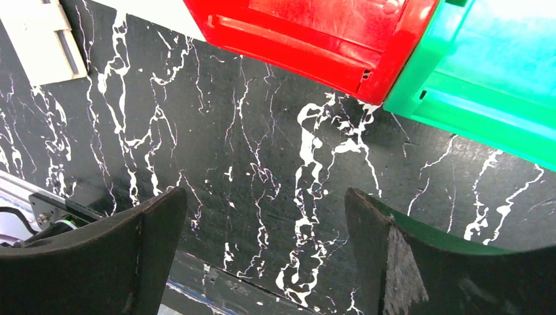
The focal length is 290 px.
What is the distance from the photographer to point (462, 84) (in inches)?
6.48

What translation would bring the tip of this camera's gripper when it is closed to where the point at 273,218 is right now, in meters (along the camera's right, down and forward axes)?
(0.003, 0.038, 0.121)

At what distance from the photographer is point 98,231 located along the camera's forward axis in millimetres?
85

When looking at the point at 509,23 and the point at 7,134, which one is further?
the point at 7,134

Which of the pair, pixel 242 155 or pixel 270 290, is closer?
pixel 242 155

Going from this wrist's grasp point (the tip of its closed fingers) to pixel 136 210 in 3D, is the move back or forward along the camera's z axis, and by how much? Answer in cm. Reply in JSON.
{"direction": "back", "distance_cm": 4.3}

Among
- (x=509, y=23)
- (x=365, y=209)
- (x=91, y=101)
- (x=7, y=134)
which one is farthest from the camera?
(x=7, y=134)

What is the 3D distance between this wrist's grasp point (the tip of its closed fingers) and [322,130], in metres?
0.089

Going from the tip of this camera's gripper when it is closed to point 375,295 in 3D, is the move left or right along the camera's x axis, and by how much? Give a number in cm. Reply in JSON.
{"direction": "right", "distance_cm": 4.4}

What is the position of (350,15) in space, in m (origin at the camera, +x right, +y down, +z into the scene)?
(0.045, -0.090, 0.176)

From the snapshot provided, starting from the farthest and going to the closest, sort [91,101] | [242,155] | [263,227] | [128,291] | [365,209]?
[91,101]
[263,227]
[242,155]
[365,209]
[128,291]

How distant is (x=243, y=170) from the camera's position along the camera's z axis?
261 mm

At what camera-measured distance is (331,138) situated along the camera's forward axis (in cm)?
21.7

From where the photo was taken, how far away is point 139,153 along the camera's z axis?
0.304m

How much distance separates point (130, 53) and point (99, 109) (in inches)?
3.35

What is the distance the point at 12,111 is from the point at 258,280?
0.381m

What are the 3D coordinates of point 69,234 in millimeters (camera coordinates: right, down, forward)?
(-61, 22, 82)

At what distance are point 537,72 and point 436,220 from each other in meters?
0.111

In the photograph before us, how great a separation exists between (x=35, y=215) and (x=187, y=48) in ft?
1.377

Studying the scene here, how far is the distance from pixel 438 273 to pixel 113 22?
0.983ft

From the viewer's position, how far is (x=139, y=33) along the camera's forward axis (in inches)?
9.61

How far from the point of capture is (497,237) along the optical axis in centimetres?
20.0

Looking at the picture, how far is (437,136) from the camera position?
0.619 ft

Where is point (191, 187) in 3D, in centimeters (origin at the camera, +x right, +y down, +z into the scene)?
(-9.1, 2.8, 29.5)

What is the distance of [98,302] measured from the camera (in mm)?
76

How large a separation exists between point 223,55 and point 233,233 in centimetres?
17.7

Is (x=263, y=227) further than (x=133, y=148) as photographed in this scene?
No
